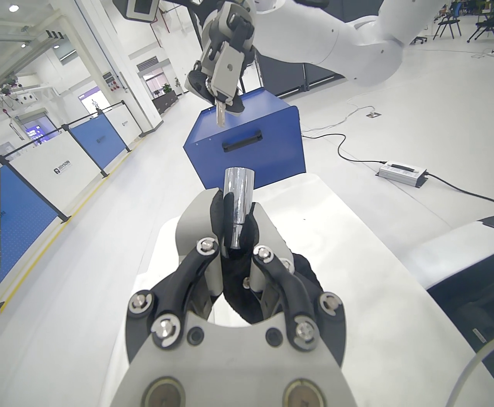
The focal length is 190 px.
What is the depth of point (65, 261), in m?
1.91
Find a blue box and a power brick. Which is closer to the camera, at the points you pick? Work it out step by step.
Blue box: pixel (270, 153), depth ≈ 66.8 cm
Power brick: pixel (403, 173), depth ≈ 120.8 cm
Depths: 66.8 < 120.8
Closer to the camera: blue box
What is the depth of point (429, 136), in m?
1.52
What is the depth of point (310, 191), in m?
0.57
